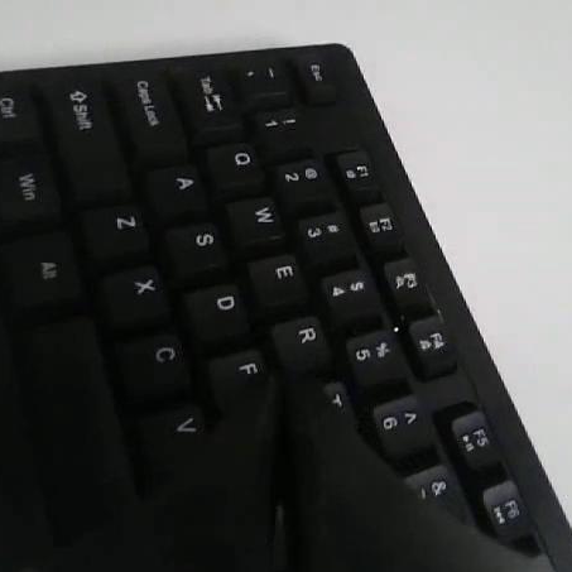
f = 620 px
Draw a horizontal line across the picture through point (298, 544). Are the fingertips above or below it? In the picture, the fingertips are above point (298, 544).
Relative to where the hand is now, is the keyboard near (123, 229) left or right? left
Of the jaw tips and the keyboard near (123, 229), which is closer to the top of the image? The keyboard near (123, 229) is nearer the top of the image than the jaw tips.
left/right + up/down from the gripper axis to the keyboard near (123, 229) The gripper should go 0.041 m to the left and 0.028 m up.
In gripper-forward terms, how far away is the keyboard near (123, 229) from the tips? 0.057 m from the fingertips.
